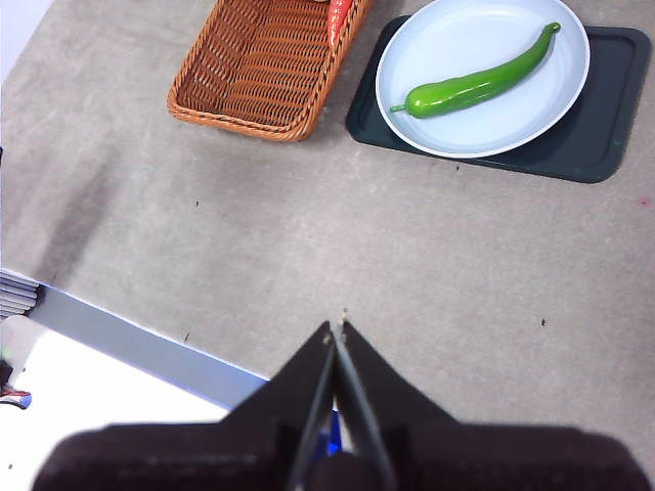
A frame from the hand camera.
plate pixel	(450,40)
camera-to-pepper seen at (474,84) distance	0.44 metres
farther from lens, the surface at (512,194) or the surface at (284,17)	The surface at (284,17)
